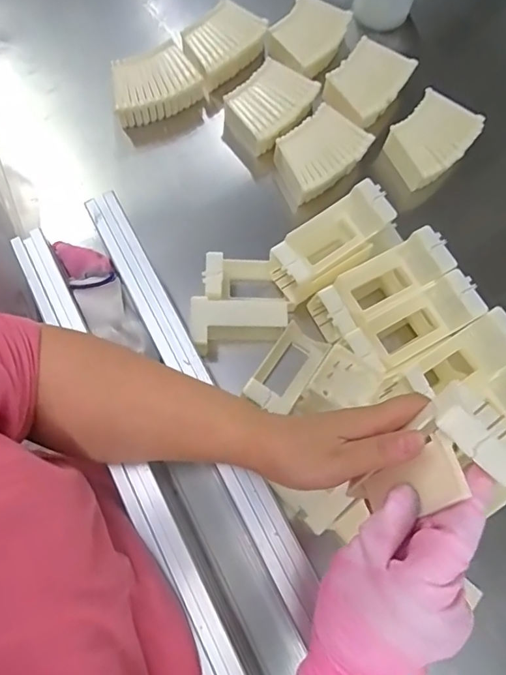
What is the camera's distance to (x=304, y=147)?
0.592 meters

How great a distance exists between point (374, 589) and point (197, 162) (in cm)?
58.3

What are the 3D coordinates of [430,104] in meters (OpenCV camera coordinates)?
(0.223, -0.293, 0.626)

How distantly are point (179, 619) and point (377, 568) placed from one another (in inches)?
6.21

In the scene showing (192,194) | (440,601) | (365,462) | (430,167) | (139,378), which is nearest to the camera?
(440,601)

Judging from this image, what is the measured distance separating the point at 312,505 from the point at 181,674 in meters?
0.186

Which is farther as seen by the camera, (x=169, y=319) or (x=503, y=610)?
(x=503, y=610)

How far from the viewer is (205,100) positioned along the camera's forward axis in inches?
25.68

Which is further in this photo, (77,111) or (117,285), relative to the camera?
(77,111)

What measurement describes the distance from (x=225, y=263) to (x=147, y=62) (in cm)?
29.2

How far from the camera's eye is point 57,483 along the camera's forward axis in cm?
27.3

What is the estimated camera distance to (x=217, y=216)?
76.8 cm

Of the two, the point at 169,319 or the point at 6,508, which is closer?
the point at 6,508

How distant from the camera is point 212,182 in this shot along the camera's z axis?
2.377 feet

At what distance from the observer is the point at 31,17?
2.871ft

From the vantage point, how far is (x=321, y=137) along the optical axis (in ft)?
1.945

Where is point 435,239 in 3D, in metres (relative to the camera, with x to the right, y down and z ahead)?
(0.176, -0.095, 0.487)

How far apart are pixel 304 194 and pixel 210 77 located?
0.674ft

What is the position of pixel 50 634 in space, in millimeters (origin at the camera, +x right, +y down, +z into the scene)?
(-88, 129, 217)

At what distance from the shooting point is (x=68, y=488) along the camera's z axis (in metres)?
0.279

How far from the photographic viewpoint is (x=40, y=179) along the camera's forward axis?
2.353ft

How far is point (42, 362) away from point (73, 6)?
0.869 metres

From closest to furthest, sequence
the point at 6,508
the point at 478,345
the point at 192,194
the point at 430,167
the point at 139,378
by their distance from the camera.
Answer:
the point at 6,508 → the point at 139,378 → the point at 478,345 → the point at 430,167 → the point at 192,194
